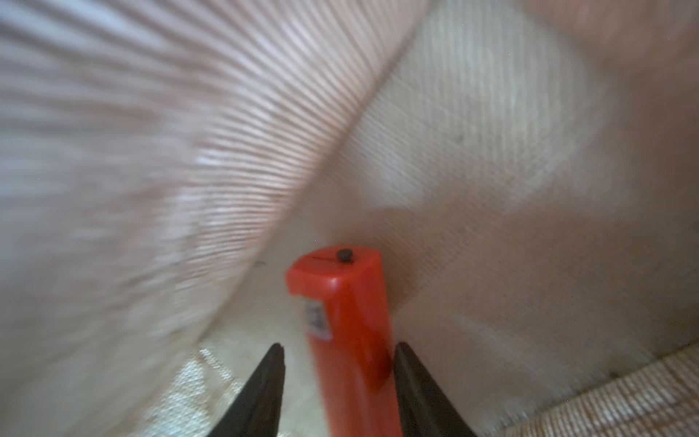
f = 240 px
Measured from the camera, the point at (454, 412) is 6 centimetres away.
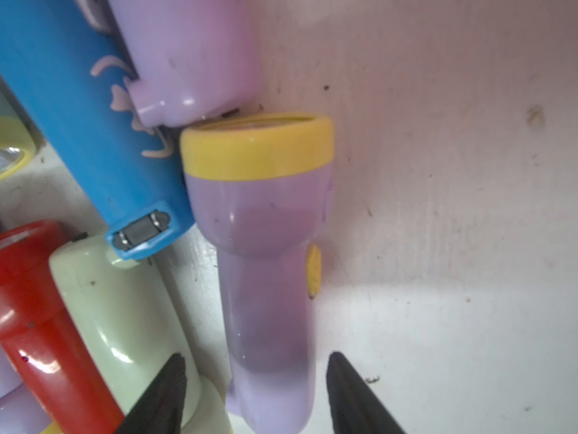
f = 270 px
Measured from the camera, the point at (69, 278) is 9 centimetres away.
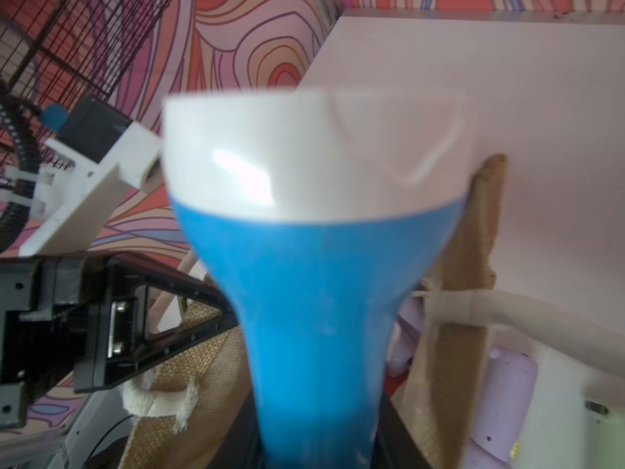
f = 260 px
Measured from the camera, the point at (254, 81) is 55 centimetres away.
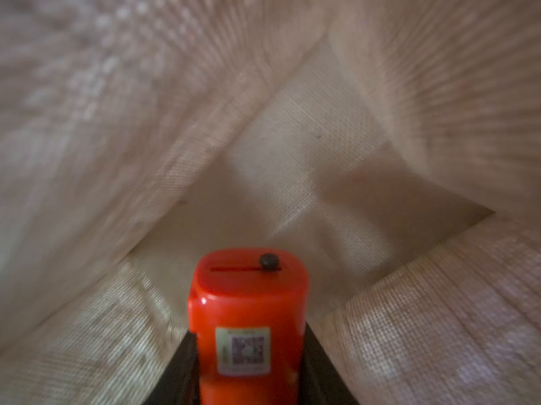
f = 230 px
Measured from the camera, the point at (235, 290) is 7 centimetres away.
